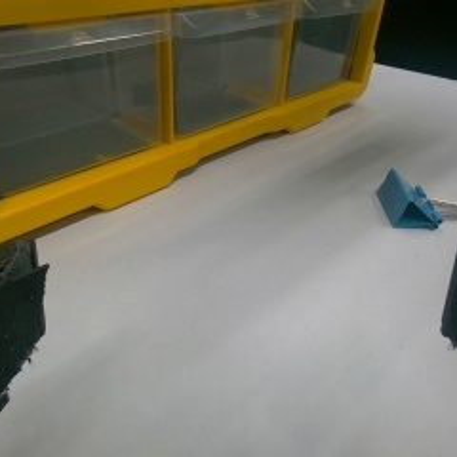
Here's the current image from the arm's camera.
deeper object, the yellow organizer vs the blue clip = blue clip
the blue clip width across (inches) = 1
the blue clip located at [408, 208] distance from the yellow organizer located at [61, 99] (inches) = 8
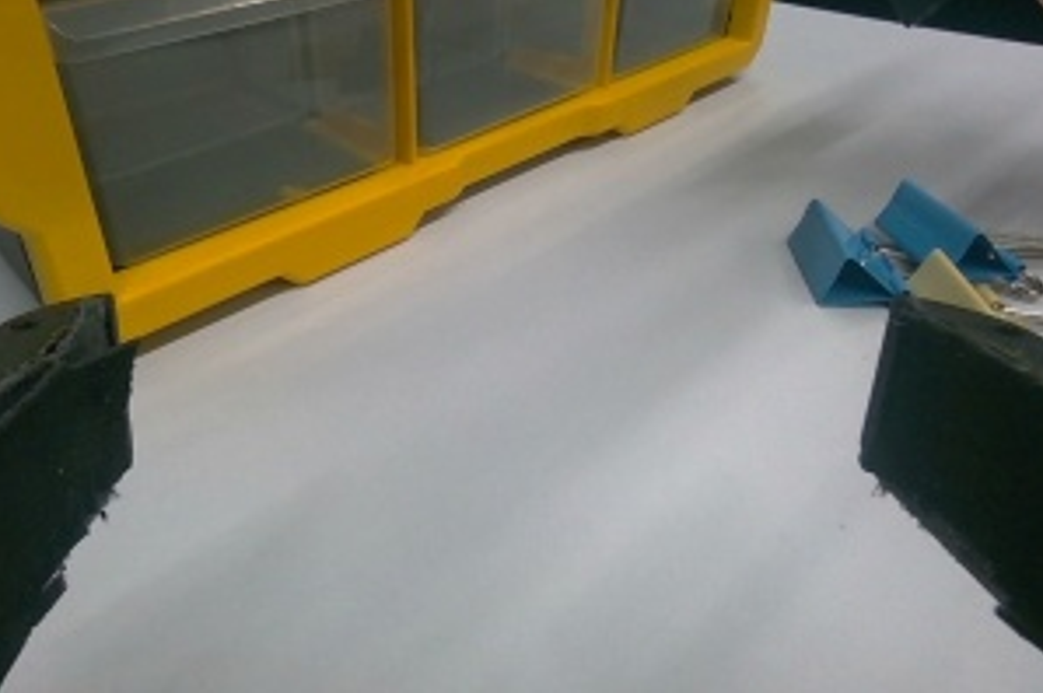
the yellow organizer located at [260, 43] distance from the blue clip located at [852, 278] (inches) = 8
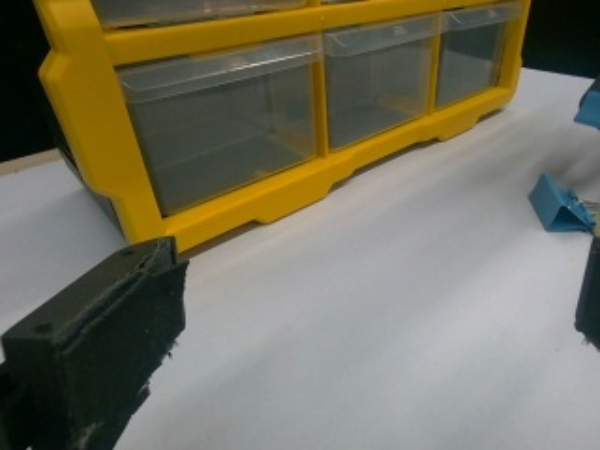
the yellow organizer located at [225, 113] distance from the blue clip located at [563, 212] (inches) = 8
